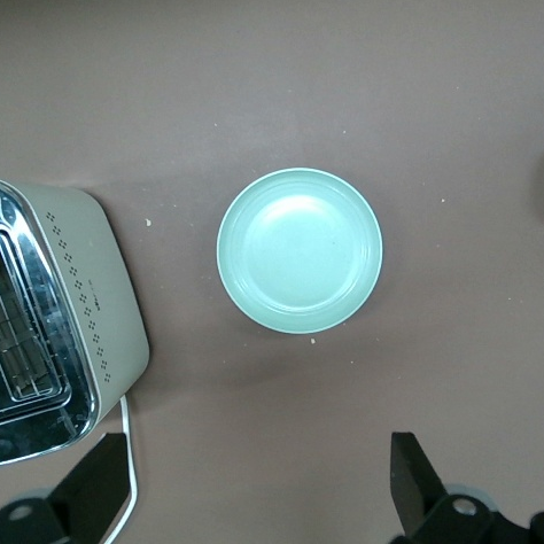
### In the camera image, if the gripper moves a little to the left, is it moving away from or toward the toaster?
toward

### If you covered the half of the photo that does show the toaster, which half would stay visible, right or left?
right

